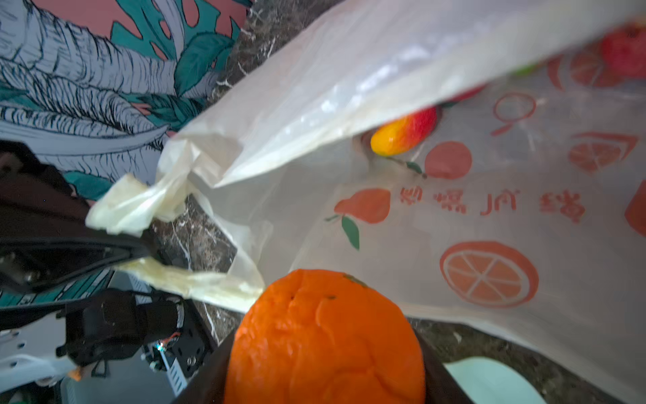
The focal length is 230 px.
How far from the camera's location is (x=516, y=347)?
0.653 ft

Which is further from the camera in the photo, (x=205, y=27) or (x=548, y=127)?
(x=205, y=27)

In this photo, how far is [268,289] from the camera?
0.307ft

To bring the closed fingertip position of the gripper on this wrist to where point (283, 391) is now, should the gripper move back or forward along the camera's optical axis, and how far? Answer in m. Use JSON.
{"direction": "back", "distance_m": 0.027}

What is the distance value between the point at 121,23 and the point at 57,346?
504mm

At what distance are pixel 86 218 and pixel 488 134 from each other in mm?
346

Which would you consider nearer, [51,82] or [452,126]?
[452,126]

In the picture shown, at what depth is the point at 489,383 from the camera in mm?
158

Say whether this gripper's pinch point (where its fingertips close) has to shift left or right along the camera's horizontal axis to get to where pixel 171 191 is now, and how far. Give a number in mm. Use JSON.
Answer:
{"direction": "left", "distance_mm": 89}

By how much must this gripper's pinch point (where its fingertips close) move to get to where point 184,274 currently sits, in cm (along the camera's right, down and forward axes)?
(-9.6, -0.7, 6.4)

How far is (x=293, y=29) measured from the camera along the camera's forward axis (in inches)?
16.59

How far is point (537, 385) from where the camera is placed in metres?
0.190

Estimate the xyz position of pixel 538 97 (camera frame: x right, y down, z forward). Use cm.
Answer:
(21.7, -10.2, 22.3)

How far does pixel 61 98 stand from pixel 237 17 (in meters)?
0.383

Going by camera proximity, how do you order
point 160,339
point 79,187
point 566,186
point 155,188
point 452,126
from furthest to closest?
point 79,187, point 160,339, point 452,126, point 566,186, point 155,188

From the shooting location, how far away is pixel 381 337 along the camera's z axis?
77 millimetres

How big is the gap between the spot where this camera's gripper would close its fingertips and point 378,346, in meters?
0.028

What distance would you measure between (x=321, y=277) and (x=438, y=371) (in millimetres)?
48

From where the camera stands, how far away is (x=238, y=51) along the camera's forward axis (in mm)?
497

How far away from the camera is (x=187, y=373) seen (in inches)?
15.17

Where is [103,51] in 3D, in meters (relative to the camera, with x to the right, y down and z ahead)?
(-0.404, -0.272, 0.421)

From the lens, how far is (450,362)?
0.220m

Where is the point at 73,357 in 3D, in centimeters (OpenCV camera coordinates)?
(-31.7, 17.9, 29.0)

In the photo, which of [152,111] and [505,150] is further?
[152,111]

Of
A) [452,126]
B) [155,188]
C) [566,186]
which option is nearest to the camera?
[155,188]

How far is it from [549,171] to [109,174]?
2.470 ft

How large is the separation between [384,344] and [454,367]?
13.8 cm
